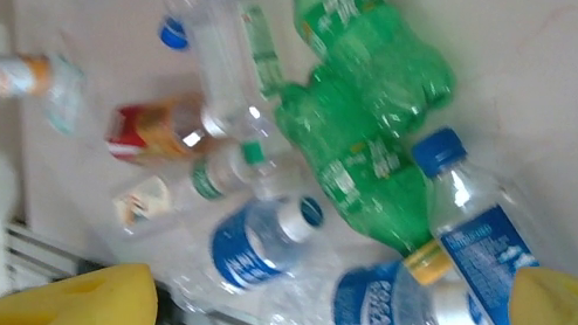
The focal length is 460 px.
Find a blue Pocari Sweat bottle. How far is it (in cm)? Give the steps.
Pixel: (256, 243)
Opposite edges: (229, 217), (262, 283)
Span in pixels = √((262 − 229)² + (283 − 217)²) = 74 px
Actual span ≈ 5.7 cm
Depth = focal length × actual span / span in pixels = 460 × 5.7 / 74 = 35.4 cm
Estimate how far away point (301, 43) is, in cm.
37.5
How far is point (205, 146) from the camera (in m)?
0.401
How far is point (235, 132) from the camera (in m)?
0.364
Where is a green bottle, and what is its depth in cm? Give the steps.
Pixel: (358, 33)
Opposite edges: (323, 62), (387, 4)
Span in pixels = √((387 − 323)² + (62 − 4)²) = 86 px
Actual span ≈ 5.5 cm
Depth = focal length × actual span / span in pixels = 460 × 5.5 / 86 = 29.4 cm
